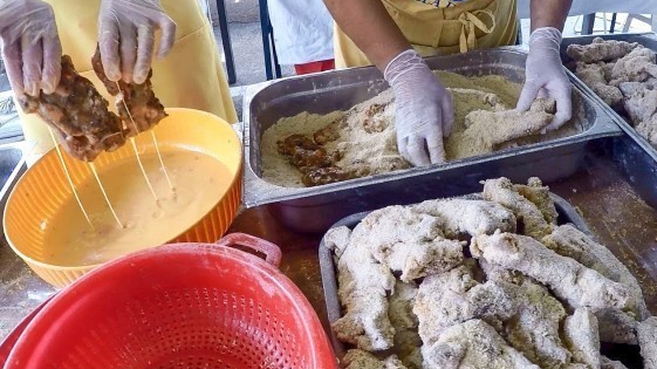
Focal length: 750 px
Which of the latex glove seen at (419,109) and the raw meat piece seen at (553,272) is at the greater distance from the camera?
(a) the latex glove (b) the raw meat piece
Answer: (a) the latex glove
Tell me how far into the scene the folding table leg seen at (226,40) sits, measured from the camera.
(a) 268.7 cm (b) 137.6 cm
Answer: (a) 268.7 cm
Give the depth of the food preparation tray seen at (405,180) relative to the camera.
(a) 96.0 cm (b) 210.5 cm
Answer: (a) 96.0 cm
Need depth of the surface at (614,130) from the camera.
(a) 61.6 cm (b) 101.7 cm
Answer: (b) 101.7 cm
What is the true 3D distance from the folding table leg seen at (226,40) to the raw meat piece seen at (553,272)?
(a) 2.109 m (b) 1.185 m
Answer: (a) 2.109 m
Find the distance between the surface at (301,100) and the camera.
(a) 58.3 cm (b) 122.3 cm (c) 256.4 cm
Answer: (b) 122.3 cm
